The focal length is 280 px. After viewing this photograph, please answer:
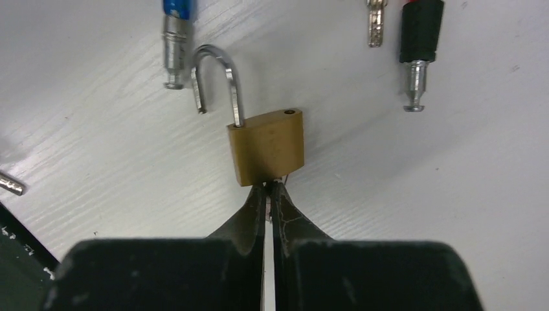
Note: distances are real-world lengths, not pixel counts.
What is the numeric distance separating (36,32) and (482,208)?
0.258 meters

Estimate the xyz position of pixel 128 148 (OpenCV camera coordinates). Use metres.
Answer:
(-0.078, -0.005, 0.151)

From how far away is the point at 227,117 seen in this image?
147 millimetres

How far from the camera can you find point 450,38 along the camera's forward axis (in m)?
0.138

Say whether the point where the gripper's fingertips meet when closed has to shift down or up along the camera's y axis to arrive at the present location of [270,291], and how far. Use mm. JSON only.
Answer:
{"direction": "down", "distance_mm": 24}

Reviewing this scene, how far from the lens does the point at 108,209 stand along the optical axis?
16.2 centimetres

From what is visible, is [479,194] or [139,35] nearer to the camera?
[139,35]

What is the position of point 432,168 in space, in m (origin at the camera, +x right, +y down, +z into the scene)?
(0.091, 0.007, 0.158)

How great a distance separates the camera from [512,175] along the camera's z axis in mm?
161

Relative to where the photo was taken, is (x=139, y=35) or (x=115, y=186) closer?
(x=139, y=35)

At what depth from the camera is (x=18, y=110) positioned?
144 mm

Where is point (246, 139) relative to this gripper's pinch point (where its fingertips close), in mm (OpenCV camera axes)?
(-10, -25, -20)

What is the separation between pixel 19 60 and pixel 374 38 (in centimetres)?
17.4

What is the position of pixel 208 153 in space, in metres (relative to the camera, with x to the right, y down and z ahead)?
(-0.035, -0.001, 0.153)

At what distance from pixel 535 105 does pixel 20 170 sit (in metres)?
0.283

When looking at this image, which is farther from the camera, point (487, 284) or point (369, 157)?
point (487, 284)

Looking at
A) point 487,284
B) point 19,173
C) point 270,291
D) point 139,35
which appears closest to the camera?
point 270,291

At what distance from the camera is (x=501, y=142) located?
6.09 inches

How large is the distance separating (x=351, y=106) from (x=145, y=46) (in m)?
0.108

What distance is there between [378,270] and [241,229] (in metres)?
0.057

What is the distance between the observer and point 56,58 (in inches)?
5.39

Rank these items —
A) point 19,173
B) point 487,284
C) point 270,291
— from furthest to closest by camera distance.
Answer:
point 487,284, point 19,173, point 270,291

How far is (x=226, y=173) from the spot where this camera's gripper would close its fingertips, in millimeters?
26

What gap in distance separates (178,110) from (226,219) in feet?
0.223

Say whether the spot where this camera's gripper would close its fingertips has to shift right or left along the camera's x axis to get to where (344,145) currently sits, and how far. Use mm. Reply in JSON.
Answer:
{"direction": "right", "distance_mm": 41}

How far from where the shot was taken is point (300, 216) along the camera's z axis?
98mm

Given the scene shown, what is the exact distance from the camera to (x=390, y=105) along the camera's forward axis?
0.483 feet
